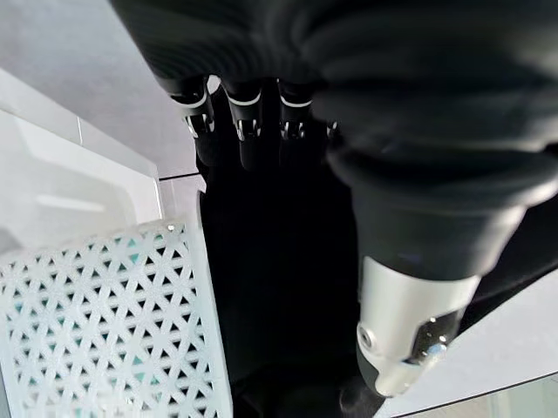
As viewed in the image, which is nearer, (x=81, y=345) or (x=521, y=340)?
(x=81, y=345)

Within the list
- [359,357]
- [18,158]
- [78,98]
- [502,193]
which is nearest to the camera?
[502,193]

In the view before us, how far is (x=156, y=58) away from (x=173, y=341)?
156mm

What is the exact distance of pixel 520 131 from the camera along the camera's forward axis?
0.05 metres

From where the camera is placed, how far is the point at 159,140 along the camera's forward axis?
1.833 ft

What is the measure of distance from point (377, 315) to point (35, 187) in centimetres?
30.0

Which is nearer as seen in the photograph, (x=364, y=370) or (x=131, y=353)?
(x=364, y=370)

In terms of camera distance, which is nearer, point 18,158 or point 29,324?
point 29,324

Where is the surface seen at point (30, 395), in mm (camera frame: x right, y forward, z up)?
(-165, 170, -111)

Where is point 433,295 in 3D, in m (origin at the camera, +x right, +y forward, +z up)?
(0.038, 0.071, -0.019)

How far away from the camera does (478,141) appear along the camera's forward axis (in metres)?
0.05

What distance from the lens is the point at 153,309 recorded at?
172 millimetres

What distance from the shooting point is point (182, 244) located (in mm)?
173

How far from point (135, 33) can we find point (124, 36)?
0.64 metres

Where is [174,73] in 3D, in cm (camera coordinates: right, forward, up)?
(-3.7, 8.9, 5.0)

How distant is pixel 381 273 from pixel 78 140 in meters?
0.38

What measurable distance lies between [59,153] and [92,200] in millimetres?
63

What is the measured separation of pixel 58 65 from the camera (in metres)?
0.52

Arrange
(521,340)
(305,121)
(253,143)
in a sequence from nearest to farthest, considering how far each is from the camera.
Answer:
1. (305,121)
2. (253,143)
3. (521,340)

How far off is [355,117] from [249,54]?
0.04 meters

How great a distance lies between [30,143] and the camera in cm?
24.1

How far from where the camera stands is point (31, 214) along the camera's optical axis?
22.6cm

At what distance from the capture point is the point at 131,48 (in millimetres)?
544
